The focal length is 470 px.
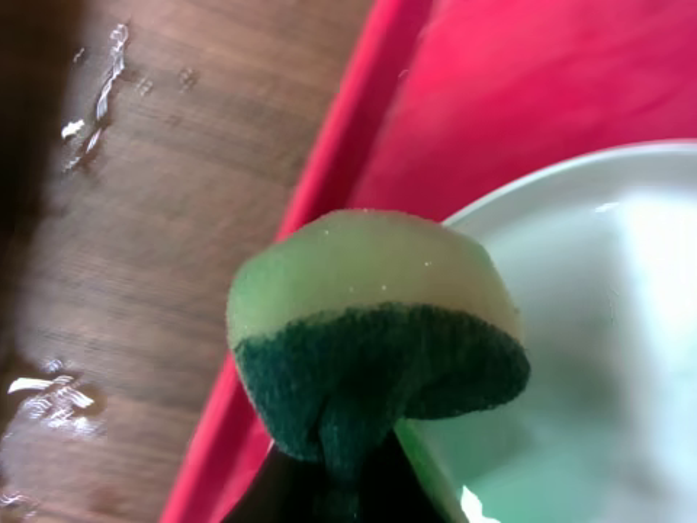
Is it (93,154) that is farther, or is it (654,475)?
(654,475)

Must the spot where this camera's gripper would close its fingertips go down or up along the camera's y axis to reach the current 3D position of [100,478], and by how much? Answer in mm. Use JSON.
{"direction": "down", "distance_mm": 24}

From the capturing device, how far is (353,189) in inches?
4.56

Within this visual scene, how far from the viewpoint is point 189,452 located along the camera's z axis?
12.5 cm

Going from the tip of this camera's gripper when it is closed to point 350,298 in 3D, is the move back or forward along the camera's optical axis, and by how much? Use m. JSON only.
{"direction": "back", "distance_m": 0.032}

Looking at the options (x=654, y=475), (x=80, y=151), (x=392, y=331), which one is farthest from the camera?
(x=654, y=475)

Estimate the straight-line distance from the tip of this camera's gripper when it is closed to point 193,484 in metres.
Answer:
0.058

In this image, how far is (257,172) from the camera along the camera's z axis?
0.374 ft

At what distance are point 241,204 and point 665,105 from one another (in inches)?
4.36

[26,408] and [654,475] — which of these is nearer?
[26,408]

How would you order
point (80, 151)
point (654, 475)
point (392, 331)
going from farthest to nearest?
point (654, 475)
point (80, 151)
point (392, 331)

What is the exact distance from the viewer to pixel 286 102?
0.367 ft

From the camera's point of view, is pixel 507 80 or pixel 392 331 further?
pixel 507 80

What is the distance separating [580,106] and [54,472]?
166 millimetres

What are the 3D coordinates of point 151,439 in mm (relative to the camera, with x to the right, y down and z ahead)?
(-52, 47, 124)

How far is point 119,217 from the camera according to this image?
112 millimetres

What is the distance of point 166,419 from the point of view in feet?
0.404

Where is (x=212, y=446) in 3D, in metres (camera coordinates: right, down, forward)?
(-0.037, 0.050, 0.126)

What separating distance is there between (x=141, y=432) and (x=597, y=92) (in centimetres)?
14.6

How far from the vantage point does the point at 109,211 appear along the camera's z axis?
11.1 centimetres

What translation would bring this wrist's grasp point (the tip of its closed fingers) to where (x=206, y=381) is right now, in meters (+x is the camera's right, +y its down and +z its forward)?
(-0.035, -0.003, 0.027)

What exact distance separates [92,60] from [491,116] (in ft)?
0.309

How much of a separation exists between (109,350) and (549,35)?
134mm

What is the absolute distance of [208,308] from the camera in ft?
0.390

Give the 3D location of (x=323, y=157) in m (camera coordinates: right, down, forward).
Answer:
(-0.006, -0.025, 0.114)

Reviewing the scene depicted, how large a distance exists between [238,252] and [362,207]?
3.3 cm

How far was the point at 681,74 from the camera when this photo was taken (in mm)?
120
